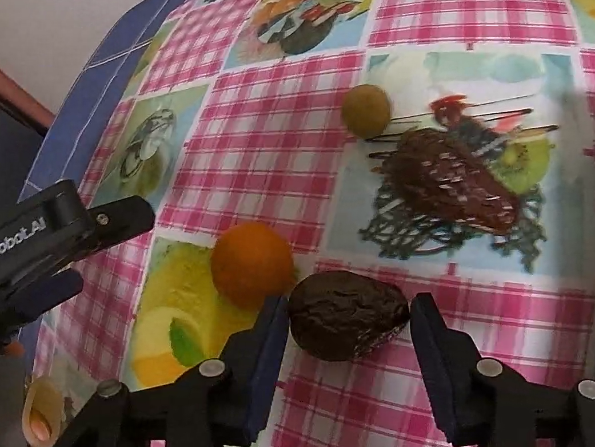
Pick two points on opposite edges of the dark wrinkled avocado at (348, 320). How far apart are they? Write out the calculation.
True size ~ 3.1 cm
Edge pixels: (348, 271), (348, 359)
Apparent size = 359 - 271 = 88 px
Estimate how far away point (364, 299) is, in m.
0.12
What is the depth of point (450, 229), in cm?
14.1
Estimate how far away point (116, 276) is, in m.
0.21
